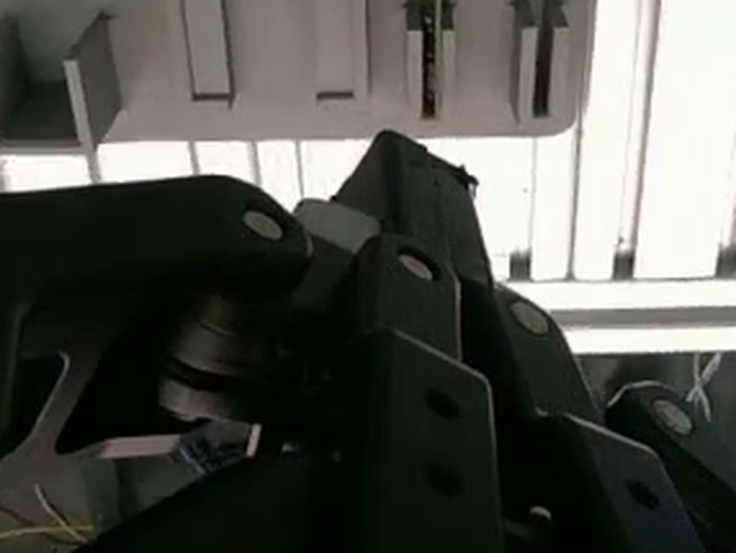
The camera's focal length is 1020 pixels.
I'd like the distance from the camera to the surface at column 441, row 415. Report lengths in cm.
Depth: 9.7 cm.
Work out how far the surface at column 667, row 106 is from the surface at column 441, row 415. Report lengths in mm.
About 295 mm.
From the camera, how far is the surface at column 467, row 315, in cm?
That's 13.5 cm.
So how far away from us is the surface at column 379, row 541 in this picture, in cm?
The camera is 7.7 cm from the surface at column 379, row 541.
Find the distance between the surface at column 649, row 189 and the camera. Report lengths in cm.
I'd estimate 38.2 cm.
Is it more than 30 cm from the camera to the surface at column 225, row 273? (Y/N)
N.
